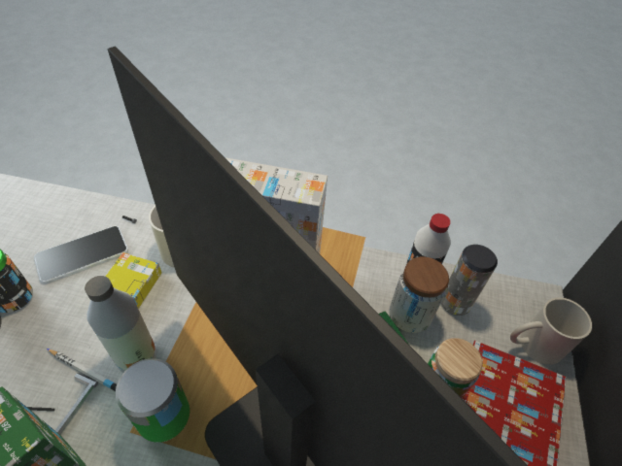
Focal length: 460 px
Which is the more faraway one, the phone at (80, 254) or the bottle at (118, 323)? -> The phone.
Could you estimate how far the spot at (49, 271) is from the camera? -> About 79.1 centimeters.
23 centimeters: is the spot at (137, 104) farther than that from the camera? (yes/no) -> Yes.
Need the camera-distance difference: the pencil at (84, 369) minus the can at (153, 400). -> About 12.4 centimeters.
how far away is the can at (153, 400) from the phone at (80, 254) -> About 37.4 centimeters.
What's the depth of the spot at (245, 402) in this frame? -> About 66.1 centimeters.
